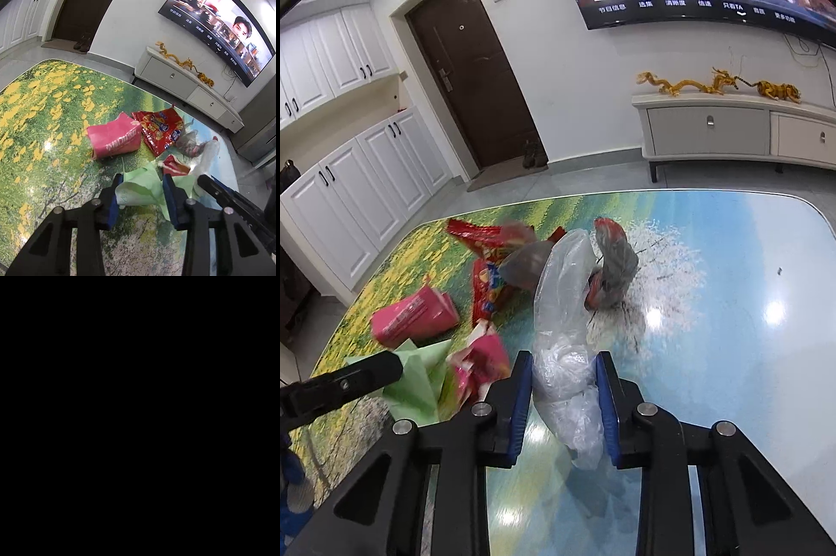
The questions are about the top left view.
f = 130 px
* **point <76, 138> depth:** 154 millimeters
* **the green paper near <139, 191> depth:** 109 millimeters
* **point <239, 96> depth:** 1511 millimeters
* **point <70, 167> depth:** 129 millimeters
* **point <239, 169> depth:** 1416 millimeters
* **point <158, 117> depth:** 197 millimeters
